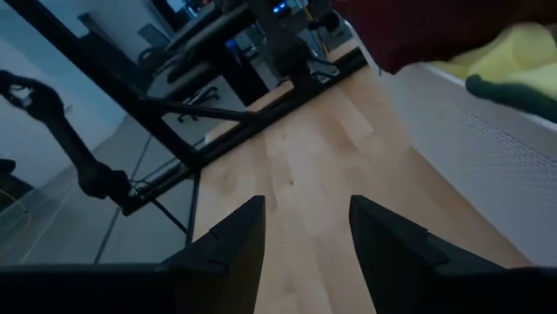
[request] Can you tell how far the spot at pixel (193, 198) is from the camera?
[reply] That's 70.0 centimetres.
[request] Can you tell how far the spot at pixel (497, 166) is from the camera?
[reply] That's 20.4 centimetres.
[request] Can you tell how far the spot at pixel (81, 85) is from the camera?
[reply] That's 471.6 centimetres.
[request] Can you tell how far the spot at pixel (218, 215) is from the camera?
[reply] That's 59.4 centimetres.
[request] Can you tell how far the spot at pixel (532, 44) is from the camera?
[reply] That's 14.6 centimetres.
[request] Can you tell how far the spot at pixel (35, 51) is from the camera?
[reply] That's 431.1 centimetres.
